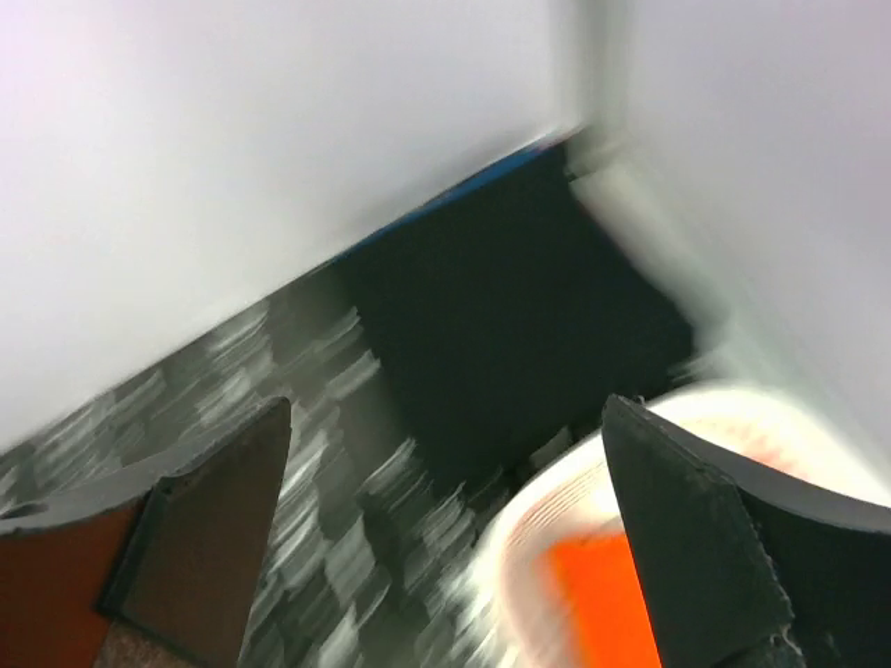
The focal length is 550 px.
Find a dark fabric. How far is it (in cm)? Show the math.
Location: (506, 312)
Endpoints: (391, 380), (626, 260)
Size in pixels = √((626 - 391)² + (380 - 260)²) = 264 px
Real size ≈ 23.5 cm
Distance = focal length · real size / size in pixels = 550 · 23.5 / 264 = 49.0 cm
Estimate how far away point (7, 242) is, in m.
0.40
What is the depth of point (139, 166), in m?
0.40
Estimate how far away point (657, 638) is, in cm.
11.4
